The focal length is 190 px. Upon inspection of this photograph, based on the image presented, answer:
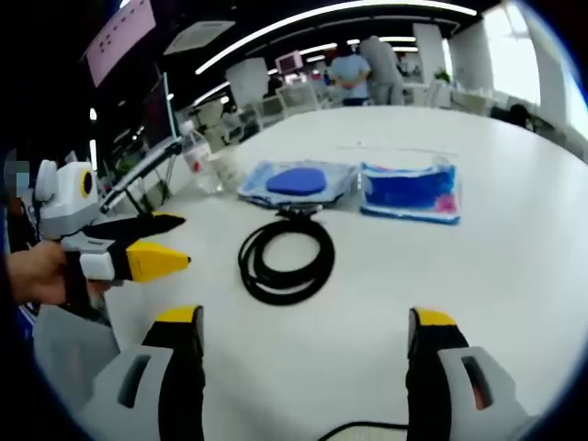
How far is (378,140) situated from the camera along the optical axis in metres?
0.420

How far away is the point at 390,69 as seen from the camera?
1632 millimetres

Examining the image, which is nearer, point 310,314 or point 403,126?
point 310,314

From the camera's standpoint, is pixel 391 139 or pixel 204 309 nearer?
pixel 204 309

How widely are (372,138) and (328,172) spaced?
218 millimetres

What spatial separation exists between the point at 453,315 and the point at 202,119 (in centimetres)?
596.7

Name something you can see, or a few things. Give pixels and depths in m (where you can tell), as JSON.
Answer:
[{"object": "smaller blue packet", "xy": [410, 191], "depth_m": 0.214}, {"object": "black cable coil", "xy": [287, 259]}, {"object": "clear water bottle", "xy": [195, 156]}, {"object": "paper cup", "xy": [220, 169], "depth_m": 0.352}]

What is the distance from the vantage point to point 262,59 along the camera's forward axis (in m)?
3.789

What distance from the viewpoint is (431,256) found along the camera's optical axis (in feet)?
0.542

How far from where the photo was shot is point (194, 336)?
6.8cm

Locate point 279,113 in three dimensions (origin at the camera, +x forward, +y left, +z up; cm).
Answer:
(231.4, 31.7, 149.3)

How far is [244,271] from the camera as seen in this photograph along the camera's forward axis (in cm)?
20.5

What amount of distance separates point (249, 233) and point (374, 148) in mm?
316

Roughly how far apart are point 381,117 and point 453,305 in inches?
26.55

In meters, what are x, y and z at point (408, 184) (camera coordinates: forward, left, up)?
(0.211, -0.129, 0.049)

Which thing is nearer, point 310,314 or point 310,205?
point 310,314

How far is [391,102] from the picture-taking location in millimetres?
2007

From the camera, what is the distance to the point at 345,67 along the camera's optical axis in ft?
5.858
